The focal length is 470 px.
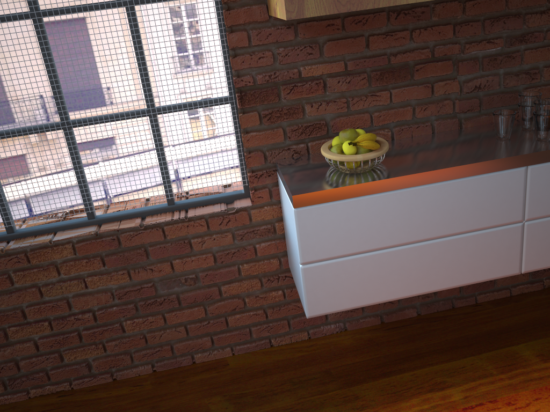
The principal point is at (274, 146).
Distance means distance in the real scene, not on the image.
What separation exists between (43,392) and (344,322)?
131 cm

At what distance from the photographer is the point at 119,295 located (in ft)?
6.19

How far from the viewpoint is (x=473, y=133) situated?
1819mm

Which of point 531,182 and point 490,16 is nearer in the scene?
point 531,182

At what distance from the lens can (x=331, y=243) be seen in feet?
5.15

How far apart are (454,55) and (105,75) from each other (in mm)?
4064

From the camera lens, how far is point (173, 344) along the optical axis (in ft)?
6.60

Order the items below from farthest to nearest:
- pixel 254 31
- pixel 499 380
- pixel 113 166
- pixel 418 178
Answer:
pixel 113 166 > pixel 499 380 > pixel 254 31 > pixel 418 178

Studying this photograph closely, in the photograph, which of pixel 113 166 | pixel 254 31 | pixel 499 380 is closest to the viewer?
pixel 254 31

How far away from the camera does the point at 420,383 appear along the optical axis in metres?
1.80

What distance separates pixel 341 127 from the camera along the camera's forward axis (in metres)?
1.82

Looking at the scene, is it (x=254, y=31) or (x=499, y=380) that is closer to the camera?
(x=254, y=31)

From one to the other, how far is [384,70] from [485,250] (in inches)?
29.4

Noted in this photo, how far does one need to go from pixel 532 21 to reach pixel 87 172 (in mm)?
4643

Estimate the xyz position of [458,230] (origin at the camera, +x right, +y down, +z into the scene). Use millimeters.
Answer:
(634, 290, 1633)

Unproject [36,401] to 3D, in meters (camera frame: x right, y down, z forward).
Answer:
(-0.98, 1.05, 1.95)

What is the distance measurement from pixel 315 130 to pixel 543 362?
4.15 feet

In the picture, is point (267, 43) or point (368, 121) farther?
point (368, 121)

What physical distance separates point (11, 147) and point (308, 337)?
4.11m

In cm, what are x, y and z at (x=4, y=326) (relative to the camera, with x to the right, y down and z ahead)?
(-107, 71, 186)

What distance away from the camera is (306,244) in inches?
61.3

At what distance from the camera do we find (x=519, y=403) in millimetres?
1676

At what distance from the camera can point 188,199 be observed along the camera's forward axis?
6.30 ft
